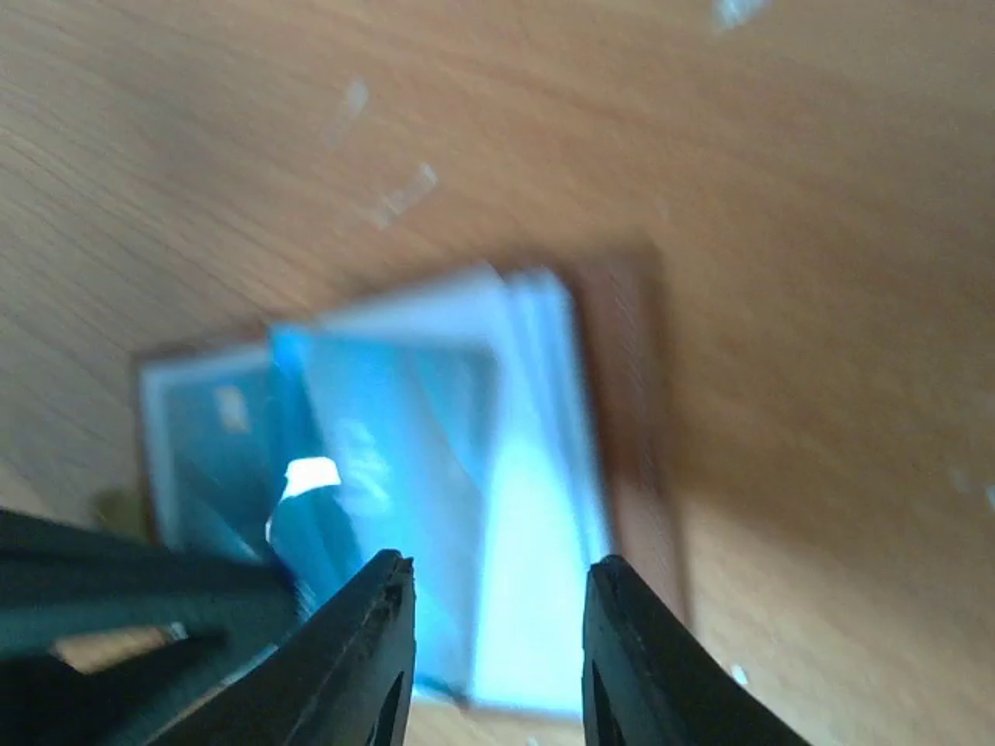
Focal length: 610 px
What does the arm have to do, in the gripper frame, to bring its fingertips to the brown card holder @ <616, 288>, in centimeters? 2.4cm right, 2.7cm up, 5.8cm forward
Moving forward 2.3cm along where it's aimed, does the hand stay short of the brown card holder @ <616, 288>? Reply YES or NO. YES
